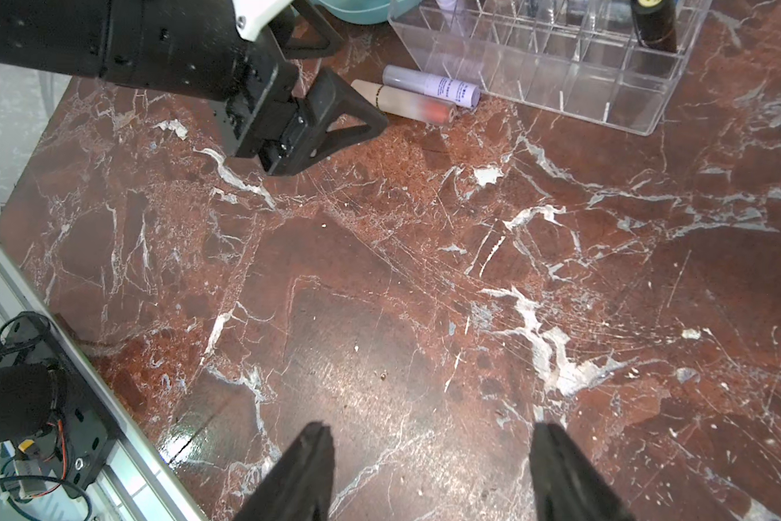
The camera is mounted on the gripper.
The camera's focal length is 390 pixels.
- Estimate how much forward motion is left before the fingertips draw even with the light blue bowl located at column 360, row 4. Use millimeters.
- Along where the gripper points, the separation between its tips and the light blue bowl located at column 360, row 4 is 330 mm.
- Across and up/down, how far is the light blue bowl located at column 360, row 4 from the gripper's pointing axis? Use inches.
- In the gripper frame, pointing the fingers straight at the light blue bowl located at column 360, row 4 calls for a shift of 2.6 in to the left and 3.6 in up.
